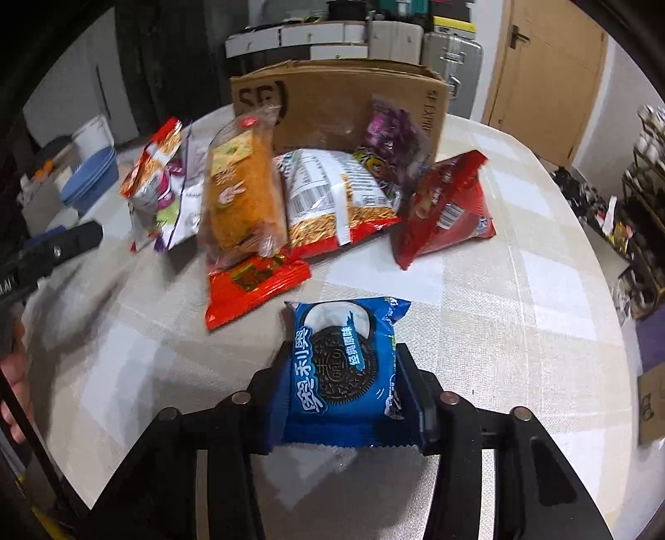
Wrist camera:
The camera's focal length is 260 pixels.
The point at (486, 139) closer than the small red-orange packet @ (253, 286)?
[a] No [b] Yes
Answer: a
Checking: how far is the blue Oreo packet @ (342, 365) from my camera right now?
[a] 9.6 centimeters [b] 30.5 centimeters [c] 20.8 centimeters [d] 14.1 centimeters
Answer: a
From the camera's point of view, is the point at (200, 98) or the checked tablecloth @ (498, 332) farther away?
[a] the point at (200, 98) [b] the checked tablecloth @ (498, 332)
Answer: a
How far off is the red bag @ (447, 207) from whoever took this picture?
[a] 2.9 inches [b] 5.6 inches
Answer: b
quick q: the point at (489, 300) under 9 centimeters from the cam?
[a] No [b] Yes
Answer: a
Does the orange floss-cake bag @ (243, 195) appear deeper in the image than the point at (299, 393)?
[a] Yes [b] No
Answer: a
